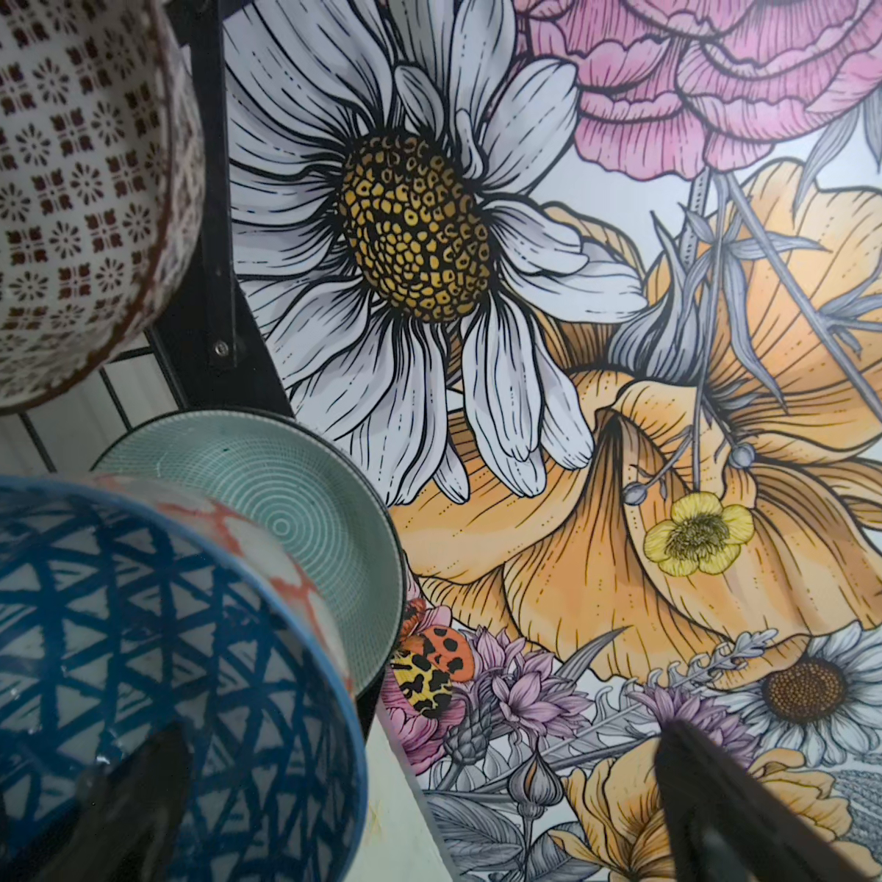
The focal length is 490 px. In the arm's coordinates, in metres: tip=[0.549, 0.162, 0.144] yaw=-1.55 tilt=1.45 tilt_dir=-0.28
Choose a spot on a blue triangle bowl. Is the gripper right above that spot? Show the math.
Blue triangle bowl: pixel (62, 671)
Where the gripper would land: (341, 762)
Error right in the picture ≈ -0.005 m
Error up in the picture ≈ 0.030 m
Picture right, in the arm's axes = (cos(yaw), sin(yaw)) = (cos(-1.55), sin(-1.55)) = (0.021, -1.000)
Picture up, in the arm's axes = (-sin(yaw), cos(yaw)) = (1.000, 0.021)
Move = error right × picture right + error up × picture up = -0.005 × (0.021, -1.000) + 0.030 × (1.000, 0.021) = (0.030, 0.006) m
Target = tip + move = (0.549, 0.162) + (0.030, 0.006) = (0.579, 0.168) m
Length of the move = √(0.030² + 0.006²) = 0.031 m
Lined up (within 0.02 m)? 0.031 ≥ 0.02, so no
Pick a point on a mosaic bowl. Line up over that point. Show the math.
Mosaic bowl: pixel (40, 214)
Where the gripper would land: (341, 762)
Error right in the picture ≈ -0.085 m
Error up in the picture ≈ 0.124 m
Picture right, in the arm's axes = (cos(yaw), sin(yaw)) = (cos(-1.55), sin(-1.55)) = (0.021, -1.000)
Picture up, in the arm's axes = (-sin(yaw), cos(yaw)) = (1.000, 0.021)
Move = error right × picture right + error up × picture up = -0.085 × (0.021, -1.000) + 0.124 × (1.000, 0.021) = (0.122, 0.088) m
Target = tip + move = (0.549, 0.162) + (0.122, 0.088) = (0.671, 0.250) m
Length of the move = √(0.122² + 0.088²) = 0.150 m
Lined up before moving (within 0.02 m)? 0.150 ≥ 0.02, so no
